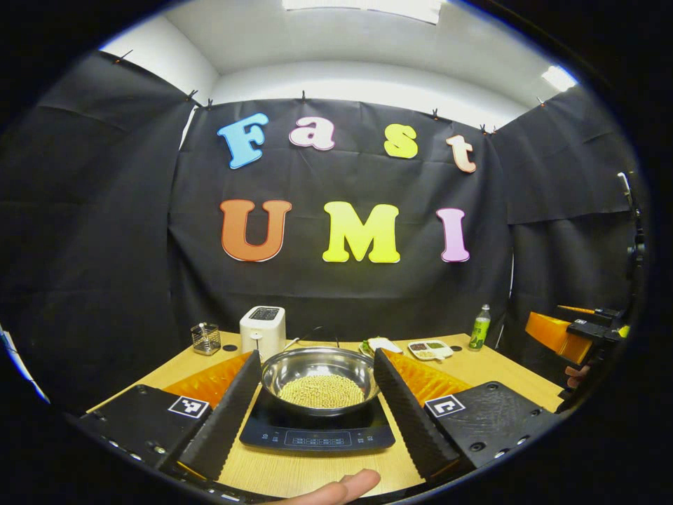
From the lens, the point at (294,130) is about 37.3 in away.
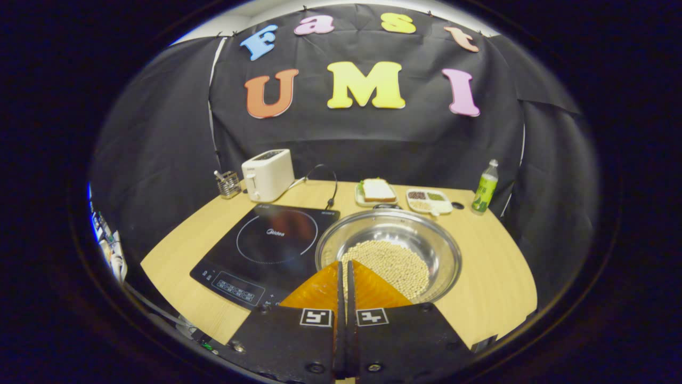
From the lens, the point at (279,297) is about 8.5 in away.
